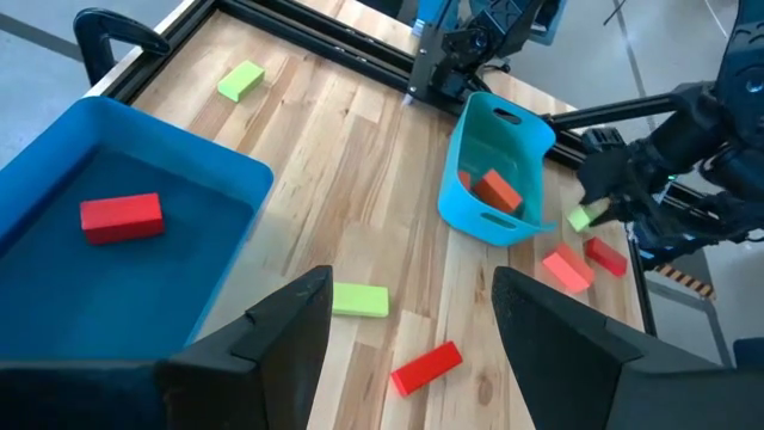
To get to the yellow-green block located at (245, 77) in this view, which way must the red block located at (123, 219) slide, left or right? right
right or left: where does the yellow-green block located at (245, 77) have to go to get to the orange block located at (566, 264)? right
In terms of width, is the orange block located at (566, 264) larger than 8 cm? Write 1 for yes and 0 for no. 0
Is the red block located at (123, 219) over 2 cm across? Write 1 for yes and 0 for no. 1
